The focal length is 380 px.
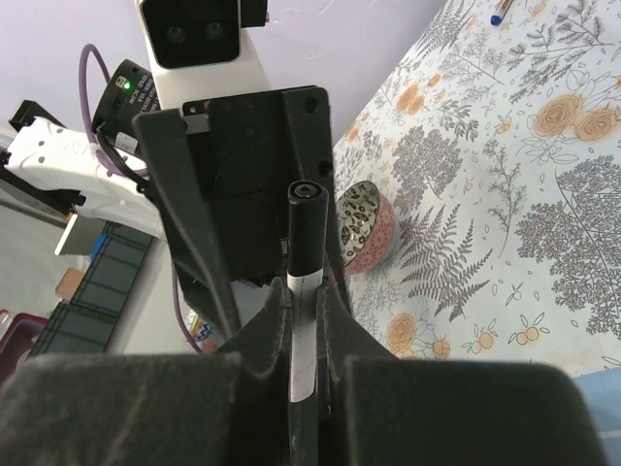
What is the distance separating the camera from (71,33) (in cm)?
61.6

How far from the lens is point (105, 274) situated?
8.165ft

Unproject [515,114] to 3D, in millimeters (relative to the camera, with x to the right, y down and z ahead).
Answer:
(195, -117, 360)

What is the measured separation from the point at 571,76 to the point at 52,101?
79.9cm

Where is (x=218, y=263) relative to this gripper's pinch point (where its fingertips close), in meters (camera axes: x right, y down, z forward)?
(-0.038, -0.008, 0.016)

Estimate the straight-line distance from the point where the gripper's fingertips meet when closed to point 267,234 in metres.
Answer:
0.072

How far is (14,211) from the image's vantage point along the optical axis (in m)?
2.629

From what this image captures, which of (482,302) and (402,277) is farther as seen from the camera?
(402,277)

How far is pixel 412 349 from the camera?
13.88 inches

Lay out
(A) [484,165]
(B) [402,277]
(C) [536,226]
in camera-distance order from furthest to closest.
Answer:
(B) [402,277] > (A) [484,165] > (C) [536,226]

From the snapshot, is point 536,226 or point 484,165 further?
point 484,165

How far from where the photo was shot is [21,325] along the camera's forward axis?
83.28 inches

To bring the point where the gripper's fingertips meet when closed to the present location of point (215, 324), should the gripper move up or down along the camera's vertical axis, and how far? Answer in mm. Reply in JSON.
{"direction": "down", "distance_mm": 22}

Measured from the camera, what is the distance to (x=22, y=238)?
101.55 inches

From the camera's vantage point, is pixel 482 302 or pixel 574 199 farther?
pixel 482 302

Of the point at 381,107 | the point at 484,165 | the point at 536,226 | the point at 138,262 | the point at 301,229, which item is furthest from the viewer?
the point at 138,262

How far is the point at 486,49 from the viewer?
44.4 centimetres

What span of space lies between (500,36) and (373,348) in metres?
0.478

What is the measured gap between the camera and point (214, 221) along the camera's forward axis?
0.668 feet

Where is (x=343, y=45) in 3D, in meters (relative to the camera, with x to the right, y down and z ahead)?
(0.056, -0.337, 0.665)

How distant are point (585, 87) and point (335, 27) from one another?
1.485ft

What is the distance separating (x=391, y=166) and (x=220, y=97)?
37.5 centimetres

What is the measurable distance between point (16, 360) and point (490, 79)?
8.279ft

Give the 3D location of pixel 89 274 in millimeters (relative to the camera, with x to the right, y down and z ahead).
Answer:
(-1427, 238, 2440)

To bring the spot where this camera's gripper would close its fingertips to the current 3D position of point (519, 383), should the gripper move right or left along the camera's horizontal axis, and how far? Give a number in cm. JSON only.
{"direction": "right", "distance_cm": 2.0}

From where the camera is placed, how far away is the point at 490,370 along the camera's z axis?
0.111 feet

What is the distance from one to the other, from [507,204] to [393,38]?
45.9cm
